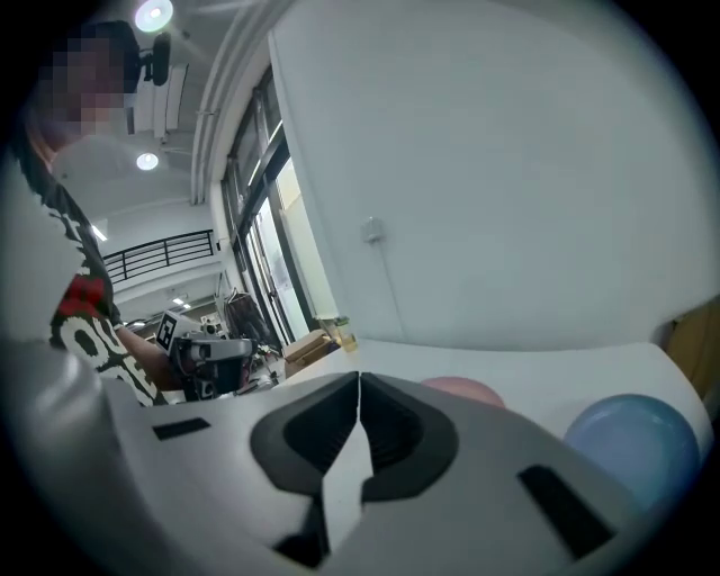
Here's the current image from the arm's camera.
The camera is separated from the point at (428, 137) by 45.0cm.
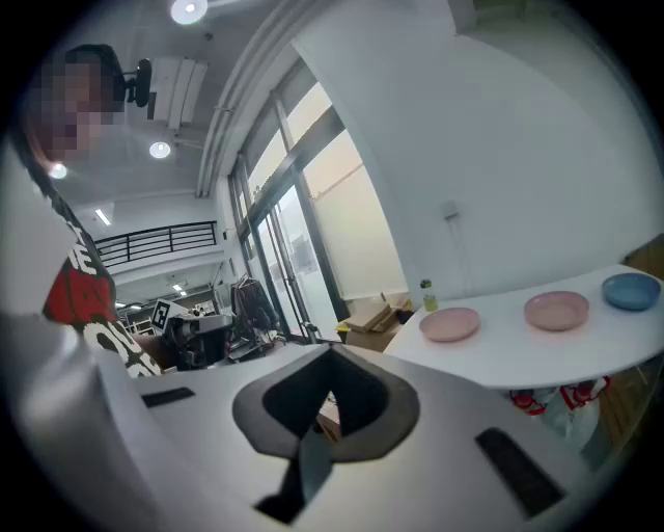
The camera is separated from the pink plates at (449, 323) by 55.8cm.
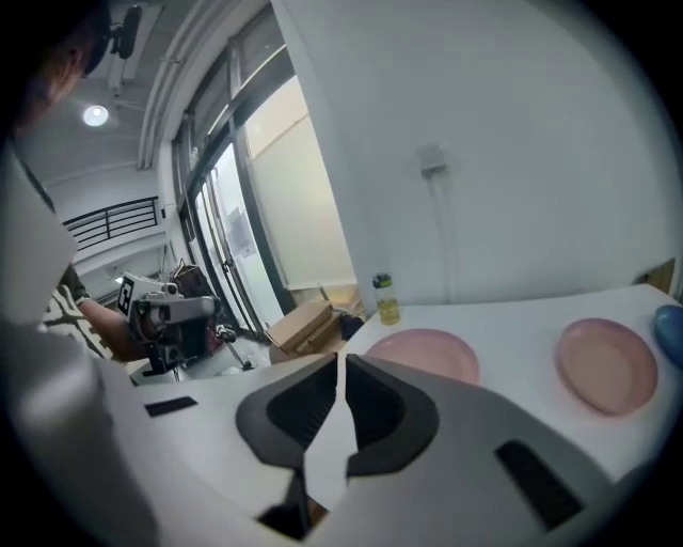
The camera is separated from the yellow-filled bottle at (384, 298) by 49.5cm.
